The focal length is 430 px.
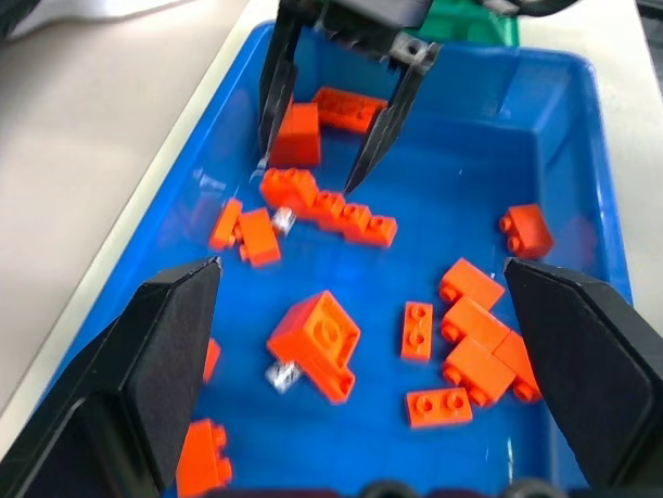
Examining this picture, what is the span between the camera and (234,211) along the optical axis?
0.857 feet

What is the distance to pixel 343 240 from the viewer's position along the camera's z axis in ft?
0.86

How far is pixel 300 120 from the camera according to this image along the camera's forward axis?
276 millimetres

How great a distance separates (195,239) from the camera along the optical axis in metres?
0.24

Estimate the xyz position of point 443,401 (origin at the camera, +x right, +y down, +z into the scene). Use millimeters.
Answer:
(53, 73, 203)

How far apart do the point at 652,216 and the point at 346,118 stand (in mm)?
212

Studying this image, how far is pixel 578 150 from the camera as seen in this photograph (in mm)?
241

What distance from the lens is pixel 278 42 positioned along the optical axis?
235mm

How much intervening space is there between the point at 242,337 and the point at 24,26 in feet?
1.20

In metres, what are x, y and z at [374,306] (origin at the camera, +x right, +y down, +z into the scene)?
(0.024, 0.032, 0.238)

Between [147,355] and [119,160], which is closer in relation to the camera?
[147,355]

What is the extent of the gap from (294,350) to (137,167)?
19.1 centimetres

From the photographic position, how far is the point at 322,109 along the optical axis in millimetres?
309

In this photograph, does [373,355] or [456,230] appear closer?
[373,355]

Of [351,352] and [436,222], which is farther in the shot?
[436,222]

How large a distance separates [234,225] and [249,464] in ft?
0.44

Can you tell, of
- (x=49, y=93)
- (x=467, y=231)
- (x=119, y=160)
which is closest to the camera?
(x=467, y=231)

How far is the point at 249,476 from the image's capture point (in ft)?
0.64

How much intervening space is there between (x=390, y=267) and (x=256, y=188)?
10.4 cm

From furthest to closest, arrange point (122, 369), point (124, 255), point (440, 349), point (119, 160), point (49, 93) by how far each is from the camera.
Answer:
point (49, 93), point (119, 160), point (440, 349), point (124, 255), point (122, 369)

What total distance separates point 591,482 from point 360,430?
0.14 m

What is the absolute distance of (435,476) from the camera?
7.60 inches

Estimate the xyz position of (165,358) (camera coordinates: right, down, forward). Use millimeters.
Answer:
(-27, 18, 70)
